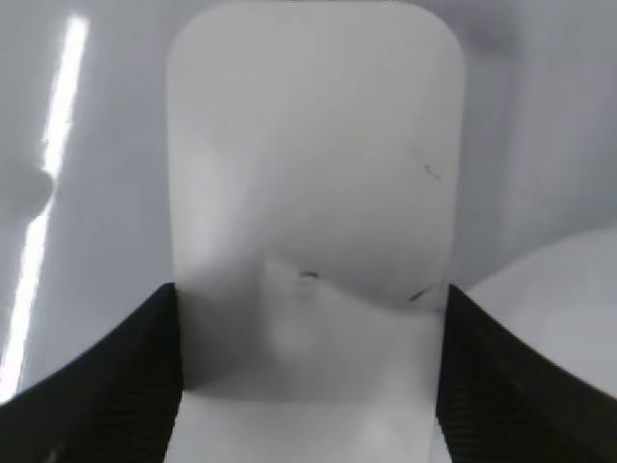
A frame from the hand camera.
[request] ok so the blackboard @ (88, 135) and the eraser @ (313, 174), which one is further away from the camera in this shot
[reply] the blackboard
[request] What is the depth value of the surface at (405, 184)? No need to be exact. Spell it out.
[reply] ninety-four millimetres
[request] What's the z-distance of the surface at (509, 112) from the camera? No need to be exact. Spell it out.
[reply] one hundred fifteen millimetres
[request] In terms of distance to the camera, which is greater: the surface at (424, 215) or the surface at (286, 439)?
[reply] the surface at (286, 439)
